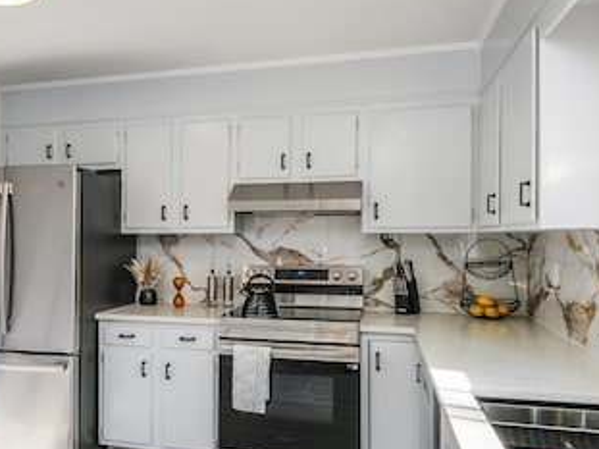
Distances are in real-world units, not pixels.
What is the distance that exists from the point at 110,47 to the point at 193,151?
783 mm

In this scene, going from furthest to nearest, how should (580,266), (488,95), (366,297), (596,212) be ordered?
(366,297) → (488,95) → (580,266) → (596,212)

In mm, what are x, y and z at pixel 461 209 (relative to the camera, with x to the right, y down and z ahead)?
(886, -74, 3353)

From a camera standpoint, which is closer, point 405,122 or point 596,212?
point 596,212

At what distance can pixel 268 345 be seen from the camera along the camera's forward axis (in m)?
2.98

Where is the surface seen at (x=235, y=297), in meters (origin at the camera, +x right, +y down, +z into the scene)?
(-0.44, 0.50, 3.74)

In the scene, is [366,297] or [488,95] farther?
[366,297]

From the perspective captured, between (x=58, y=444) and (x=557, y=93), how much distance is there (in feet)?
9.69

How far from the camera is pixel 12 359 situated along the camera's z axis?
3108mm

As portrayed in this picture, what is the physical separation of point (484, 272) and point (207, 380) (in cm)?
180

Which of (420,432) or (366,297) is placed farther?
(366,297)

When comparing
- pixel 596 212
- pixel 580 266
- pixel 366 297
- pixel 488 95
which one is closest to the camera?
pixel 596 212

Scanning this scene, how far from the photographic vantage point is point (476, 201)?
331 centimetres

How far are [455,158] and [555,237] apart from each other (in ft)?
2.25

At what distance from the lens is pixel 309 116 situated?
3493 mm

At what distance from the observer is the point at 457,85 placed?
3.39 metres

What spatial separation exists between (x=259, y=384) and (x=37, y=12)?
218 centimetres

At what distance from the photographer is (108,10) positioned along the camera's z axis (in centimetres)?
272

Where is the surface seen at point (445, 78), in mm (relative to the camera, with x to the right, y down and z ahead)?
(798, -812, 3405)

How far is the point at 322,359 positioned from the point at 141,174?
5.55 feet

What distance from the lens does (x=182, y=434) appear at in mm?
3159

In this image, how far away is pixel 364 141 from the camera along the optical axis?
344 cm

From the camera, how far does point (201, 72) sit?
3612mm
